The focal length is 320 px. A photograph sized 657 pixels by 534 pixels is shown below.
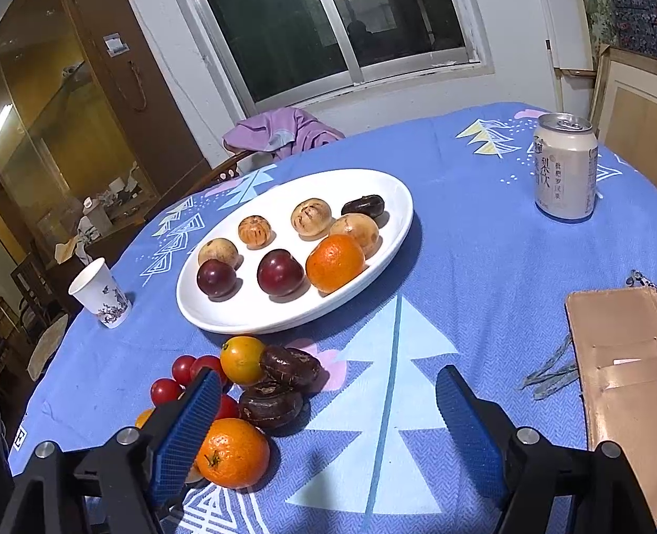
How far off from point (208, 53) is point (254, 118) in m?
0.503

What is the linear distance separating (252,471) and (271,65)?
157.2 cm

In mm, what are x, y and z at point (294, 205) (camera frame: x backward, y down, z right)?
(-409, -80, -44)

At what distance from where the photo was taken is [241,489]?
16.5cm

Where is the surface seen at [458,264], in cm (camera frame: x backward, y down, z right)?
(-25.2, -0.3, 10.7)

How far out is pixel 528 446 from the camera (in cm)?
6.1

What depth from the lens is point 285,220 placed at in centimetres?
39.7

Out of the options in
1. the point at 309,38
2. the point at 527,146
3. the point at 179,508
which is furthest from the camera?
the point at 309,38

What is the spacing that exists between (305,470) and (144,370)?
0.216m

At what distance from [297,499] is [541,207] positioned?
12.33 inches

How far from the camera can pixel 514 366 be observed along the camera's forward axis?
16.7 centimetres

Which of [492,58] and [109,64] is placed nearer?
[109,64]

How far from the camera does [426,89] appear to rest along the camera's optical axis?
114.1 cm

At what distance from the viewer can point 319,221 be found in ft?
1.074

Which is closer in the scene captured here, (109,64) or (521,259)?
(521,259)

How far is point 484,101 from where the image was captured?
1.112 m

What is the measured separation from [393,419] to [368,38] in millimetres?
1447

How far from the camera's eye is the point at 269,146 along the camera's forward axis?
110.6 cm

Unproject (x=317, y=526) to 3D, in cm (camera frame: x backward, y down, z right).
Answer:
(-13.4, 14.1, -0.6)

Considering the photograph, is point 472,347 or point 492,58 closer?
point 472,347

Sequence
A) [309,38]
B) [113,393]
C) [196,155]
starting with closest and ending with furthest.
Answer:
1. [113,393]
2. [309,38]
3. [196,155]

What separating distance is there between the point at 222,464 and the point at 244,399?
0.146 ft

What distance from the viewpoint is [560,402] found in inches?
5.38
